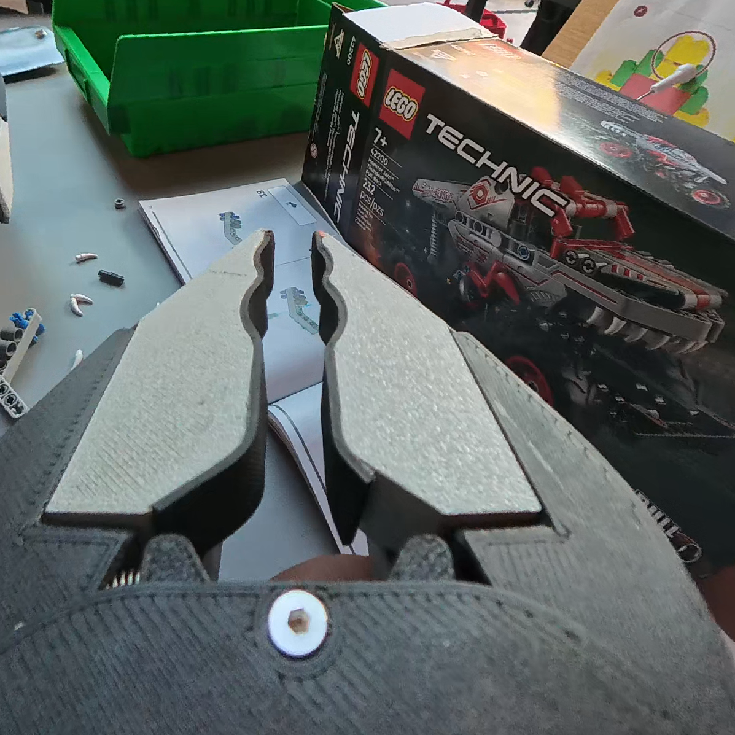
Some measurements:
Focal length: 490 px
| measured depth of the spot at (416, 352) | 94 mm. |
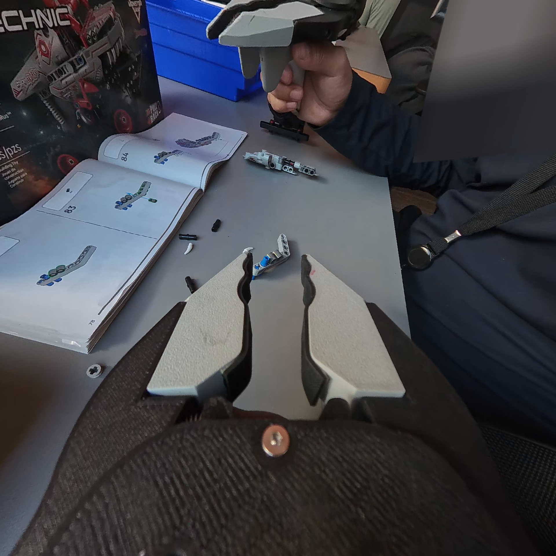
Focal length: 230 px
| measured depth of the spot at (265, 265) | 206 mm. |
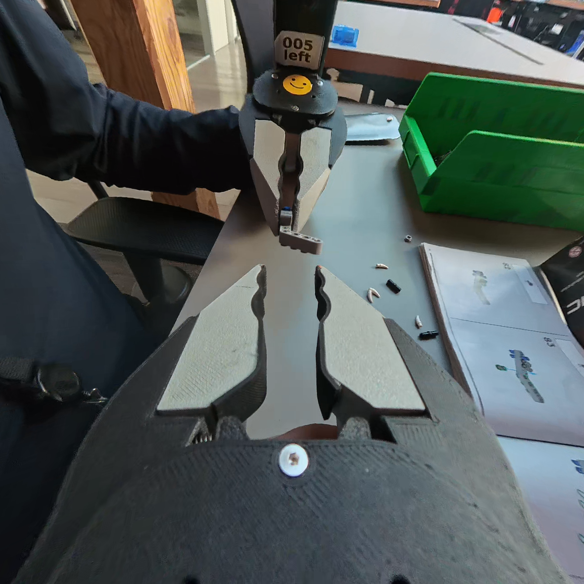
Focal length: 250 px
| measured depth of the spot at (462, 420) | 61 mm. |
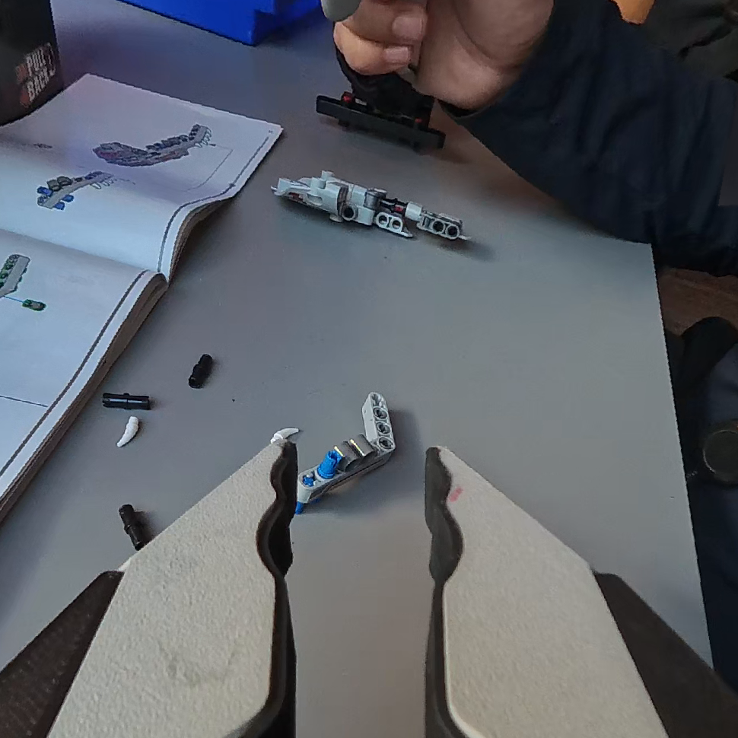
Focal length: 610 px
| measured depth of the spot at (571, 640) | 76 mm. |
